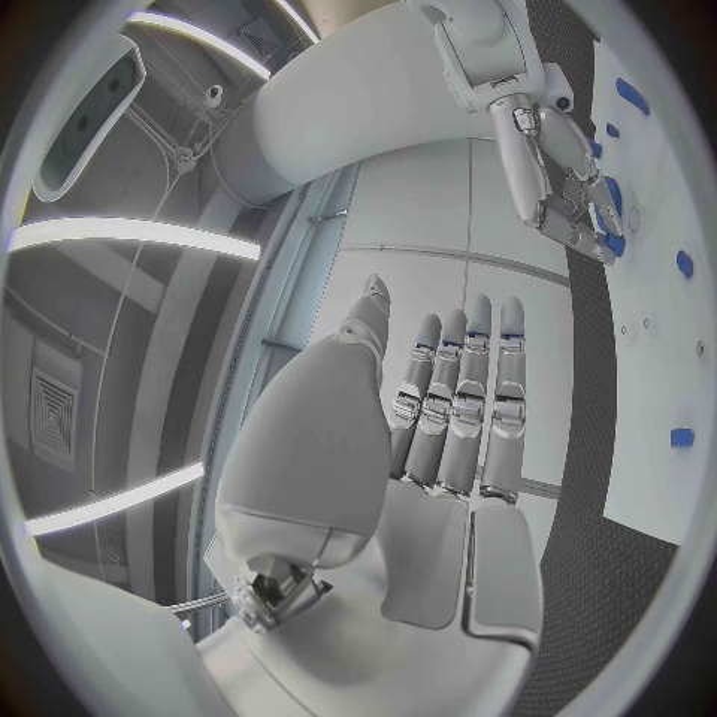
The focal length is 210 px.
Measured from the camera, is point 269,295 farther than point 360,139?

yes

nearer the camera? point 214,172 or point 205,241

Closer: point 205,241

From where the camera stands, is point 224,260 or point 320,184 closer?

Point 224,260 is closer to the camera.

Point 205,241 to point 224,260, how far? No need to be exact.

Best guess: 48 centimetres.

camera to point 200,332 distance pls
No need to be exact.

Close to 130 centimetres.

need distance point 320,184 to point 214,172
No need to be exact.

It comes to 104 centimetres.

